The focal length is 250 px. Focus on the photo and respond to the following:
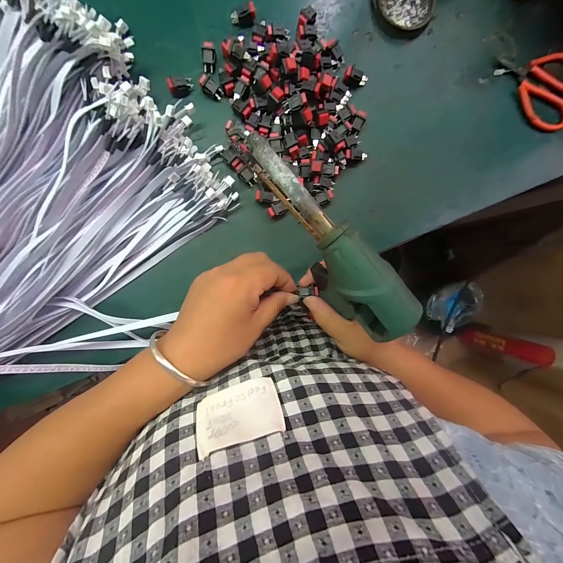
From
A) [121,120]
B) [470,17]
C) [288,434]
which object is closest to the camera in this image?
[288,434]

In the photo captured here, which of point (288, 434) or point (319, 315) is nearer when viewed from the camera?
point (288, 434)

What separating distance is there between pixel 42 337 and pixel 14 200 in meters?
0.137

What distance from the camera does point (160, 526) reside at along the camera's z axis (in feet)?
0.431

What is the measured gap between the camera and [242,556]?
0.125 m

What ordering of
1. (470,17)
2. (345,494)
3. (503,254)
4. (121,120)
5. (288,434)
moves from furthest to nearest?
(503,254)
(470,17)
(121,120)
(288,434)
(345,494)

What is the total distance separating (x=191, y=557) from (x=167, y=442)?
0.198ft

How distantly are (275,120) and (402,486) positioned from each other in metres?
0.321

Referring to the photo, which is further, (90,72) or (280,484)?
(90,72)

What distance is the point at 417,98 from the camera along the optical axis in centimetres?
29.3

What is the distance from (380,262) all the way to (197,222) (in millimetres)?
190

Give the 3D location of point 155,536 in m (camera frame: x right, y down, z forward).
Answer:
(-0.065, 0.131, 0.128)

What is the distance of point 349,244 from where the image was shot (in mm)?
165

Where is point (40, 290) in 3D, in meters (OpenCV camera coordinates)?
(-0.233, 0.008, 0.241)

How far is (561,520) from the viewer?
0.132 m

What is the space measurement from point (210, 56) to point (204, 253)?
205 mm

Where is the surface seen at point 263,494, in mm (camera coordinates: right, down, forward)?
(-10, 120, 140)

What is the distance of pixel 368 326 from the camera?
189 mm

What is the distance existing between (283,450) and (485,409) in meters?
0.243

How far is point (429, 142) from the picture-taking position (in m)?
0.297

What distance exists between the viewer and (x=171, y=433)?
0.168 meters

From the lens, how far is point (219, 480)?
5.70 inches

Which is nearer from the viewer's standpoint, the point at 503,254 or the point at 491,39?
the point at 491,39
